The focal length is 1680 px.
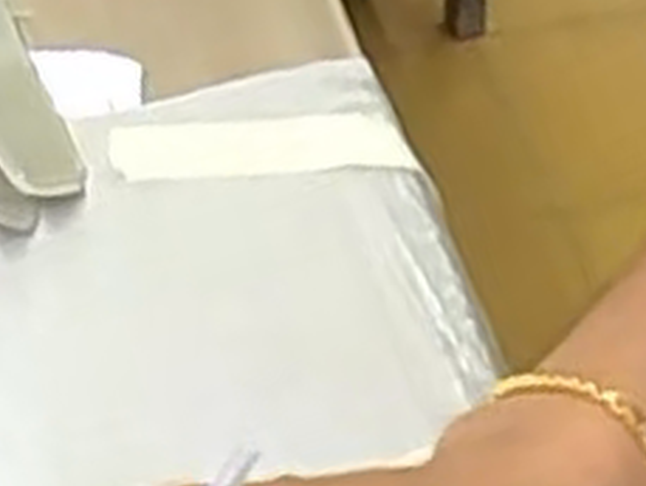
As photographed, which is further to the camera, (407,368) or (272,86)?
(272,86)

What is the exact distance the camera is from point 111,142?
49.4 cm

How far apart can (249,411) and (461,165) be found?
40.01 inches

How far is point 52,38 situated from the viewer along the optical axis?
52.2 centimetres

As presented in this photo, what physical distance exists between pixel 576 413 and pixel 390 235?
13.7cm

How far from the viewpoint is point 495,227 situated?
139.8cm

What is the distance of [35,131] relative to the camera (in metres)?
0.482

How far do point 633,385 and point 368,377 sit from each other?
105mm

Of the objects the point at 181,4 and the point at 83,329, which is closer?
the point at 83,329

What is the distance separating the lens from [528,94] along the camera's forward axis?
1503 millimetres

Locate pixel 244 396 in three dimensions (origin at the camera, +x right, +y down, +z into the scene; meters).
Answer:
(-0.021, 0.041, 0.451)

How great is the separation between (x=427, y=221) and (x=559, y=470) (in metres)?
0.152

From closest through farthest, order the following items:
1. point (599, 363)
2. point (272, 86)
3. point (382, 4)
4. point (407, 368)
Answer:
1. point (599, 363)
2. point (407, 368)
3. point (272, 86)
4. point (382, 4)

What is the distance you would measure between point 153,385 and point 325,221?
0.072m

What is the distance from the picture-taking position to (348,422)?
0.448 meters

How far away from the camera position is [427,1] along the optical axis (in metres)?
1.513

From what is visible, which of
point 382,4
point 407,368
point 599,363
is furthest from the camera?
point 382,4

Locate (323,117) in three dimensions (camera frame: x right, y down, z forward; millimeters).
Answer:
(0, -37, 504)

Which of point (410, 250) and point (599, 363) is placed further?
point (410, 250)

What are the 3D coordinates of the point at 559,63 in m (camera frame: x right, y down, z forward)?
(0.211, -0.160, 1.530)

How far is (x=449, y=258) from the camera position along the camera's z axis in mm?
479

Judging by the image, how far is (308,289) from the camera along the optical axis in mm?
473

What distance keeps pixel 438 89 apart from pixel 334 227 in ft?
3.324
